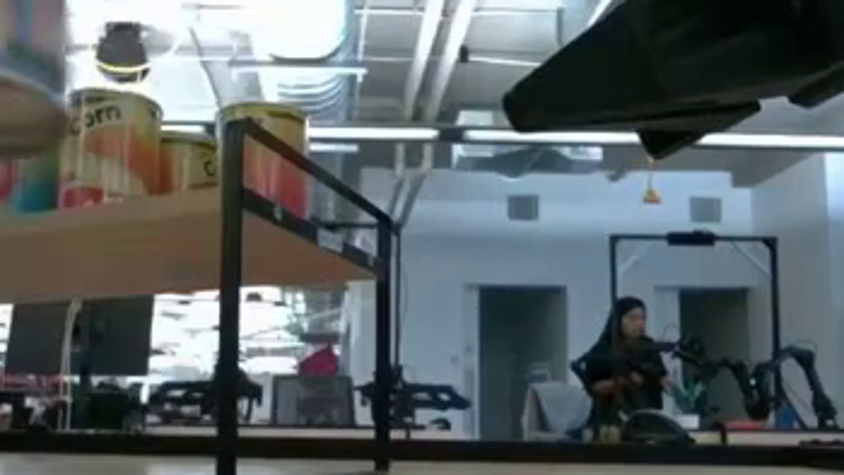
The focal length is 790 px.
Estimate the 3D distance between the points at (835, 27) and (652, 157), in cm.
12.0
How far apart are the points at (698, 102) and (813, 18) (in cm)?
3.9
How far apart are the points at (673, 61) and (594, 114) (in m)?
0.025
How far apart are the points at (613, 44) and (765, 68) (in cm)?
3.8
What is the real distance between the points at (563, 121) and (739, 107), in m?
0.054
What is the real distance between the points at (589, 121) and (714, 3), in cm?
4.2
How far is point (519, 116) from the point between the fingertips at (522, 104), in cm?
0.4
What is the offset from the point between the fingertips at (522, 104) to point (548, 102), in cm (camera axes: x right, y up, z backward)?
0.5, -0.1, 0.7
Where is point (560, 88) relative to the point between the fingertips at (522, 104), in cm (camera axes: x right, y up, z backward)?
0.8, 0.2, 0.8
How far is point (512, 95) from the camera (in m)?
0.223
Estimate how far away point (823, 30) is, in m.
0.193
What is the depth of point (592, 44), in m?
0.211
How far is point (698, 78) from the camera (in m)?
0.205
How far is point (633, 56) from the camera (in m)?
0.209
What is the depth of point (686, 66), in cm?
20.6
